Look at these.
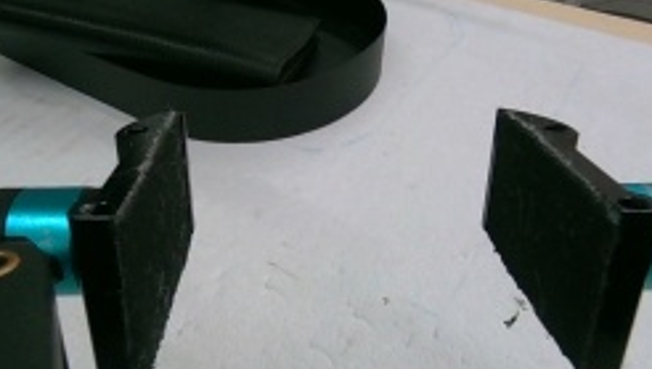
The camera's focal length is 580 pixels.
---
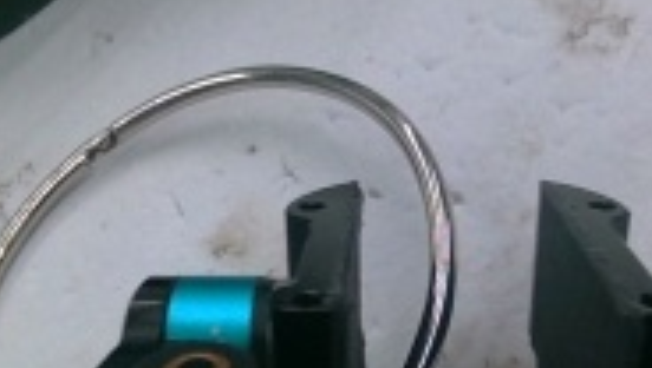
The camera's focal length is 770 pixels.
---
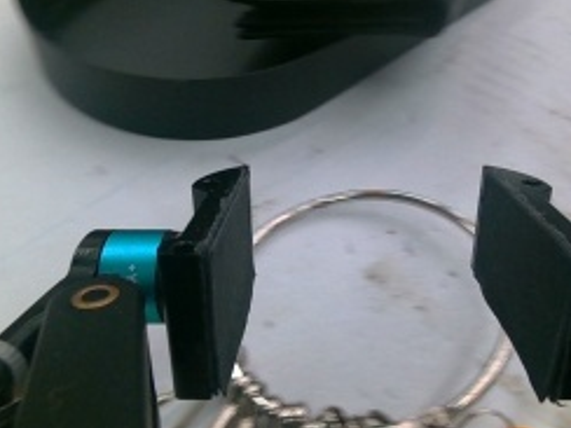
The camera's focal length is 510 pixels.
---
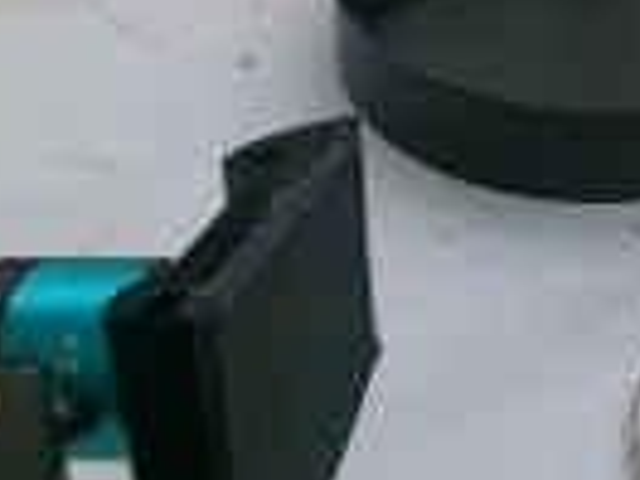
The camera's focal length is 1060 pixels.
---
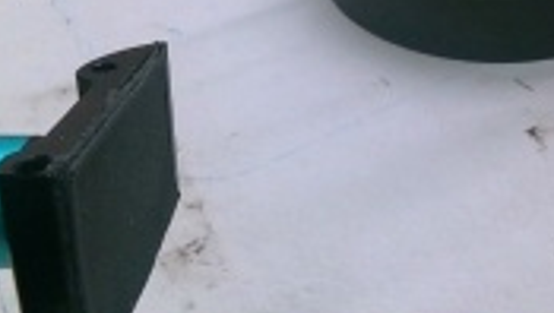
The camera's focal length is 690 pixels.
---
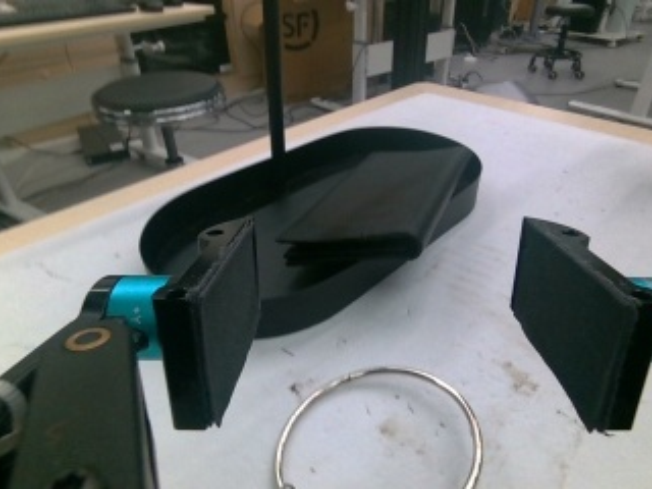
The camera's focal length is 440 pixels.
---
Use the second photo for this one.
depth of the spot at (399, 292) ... 12 centimetres
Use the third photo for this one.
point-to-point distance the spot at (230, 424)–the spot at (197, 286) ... 7 centimetres
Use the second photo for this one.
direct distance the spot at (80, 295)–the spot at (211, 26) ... 6 centimetres
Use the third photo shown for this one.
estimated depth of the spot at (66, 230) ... 18 centimetres
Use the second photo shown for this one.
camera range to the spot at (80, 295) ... 14 centimetres
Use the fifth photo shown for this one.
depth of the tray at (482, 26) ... 24 centimetres
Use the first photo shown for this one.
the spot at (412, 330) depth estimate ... 20 centimetres
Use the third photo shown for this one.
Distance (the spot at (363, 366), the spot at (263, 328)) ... 3 centimetres
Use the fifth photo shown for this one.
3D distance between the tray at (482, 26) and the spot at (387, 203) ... 8 centimetres
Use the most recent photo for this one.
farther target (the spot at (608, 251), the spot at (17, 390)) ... the spot at (608, 251)
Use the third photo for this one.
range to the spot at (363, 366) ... 15 centimetres
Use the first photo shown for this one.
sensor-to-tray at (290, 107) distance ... 26 centimetres
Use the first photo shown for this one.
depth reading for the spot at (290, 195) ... 25 centimetres
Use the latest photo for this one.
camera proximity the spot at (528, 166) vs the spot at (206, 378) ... the spot at (206, 378)
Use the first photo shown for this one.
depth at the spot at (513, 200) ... 11 centimetres
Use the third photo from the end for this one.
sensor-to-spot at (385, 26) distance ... 34 centimetres
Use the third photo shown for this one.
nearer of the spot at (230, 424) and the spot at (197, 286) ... the spot at (197, 286)
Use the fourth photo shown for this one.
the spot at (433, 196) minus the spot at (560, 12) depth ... -6 centimetres
